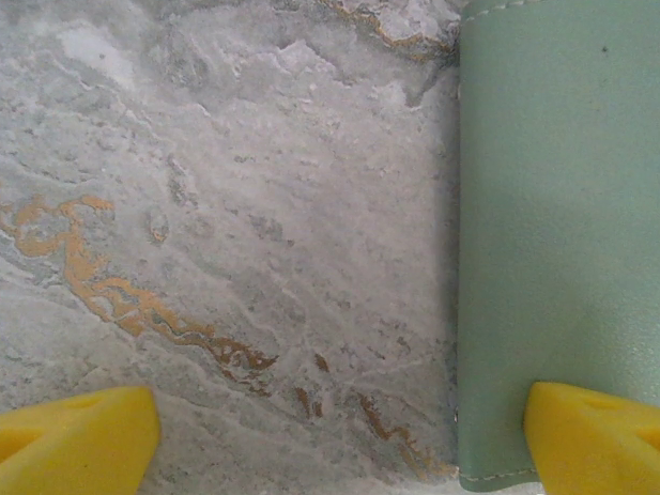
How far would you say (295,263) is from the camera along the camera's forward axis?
94 mm

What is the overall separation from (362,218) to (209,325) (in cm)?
4.2

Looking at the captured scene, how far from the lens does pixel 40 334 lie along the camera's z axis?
9.0cm

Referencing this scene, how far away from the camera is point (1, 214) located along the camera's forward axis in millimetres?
87

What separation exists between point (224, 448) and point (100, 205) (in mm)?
60

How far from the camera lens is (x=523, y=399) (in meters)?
0.089

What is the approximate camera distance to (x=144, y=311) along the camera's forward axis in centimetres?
9.1

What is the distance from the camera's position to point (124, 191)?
3.53 inches

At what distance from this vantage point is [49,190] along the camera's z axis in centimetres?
8.8

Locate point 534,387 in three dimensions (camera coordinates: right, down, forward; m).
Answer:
(0.044, 0.030, 0.089)

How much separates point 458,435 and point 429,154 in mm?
65

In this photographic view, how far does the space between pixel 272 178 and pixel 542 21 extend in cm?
6.2

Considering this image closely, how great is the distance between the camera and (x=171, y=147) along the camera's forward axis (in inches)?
3.55

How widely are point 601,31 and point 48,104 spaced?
0.367ft

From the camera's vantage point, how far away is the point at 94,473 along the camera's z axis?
7.3cm

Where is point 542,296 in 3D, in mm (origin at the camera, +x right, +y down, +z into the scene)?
(43, 10, 85)

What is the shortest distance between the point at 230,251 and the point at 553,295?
0.068m

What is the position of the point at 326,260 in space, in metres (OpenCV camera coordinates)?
(-0.001, 0.003, 0.095)
